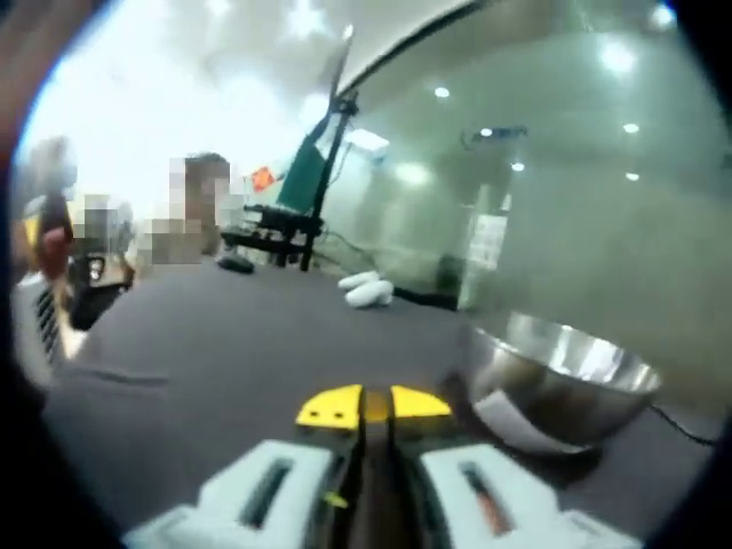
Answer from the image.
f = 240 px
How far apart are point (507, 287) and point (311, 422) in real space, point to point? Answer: 0.577m.
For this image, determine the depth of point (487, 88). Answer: 0.563m.
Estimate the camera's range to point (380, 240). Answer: 1.032m.
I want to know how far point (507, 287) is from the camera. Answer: 0.533m.
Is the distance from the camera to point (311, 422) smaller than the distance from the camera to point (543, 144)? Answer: Yes.
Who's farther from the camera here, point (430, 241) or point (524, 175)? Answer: Point (430, 241).
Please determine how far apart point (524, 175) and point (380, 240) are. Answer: 0.659m.
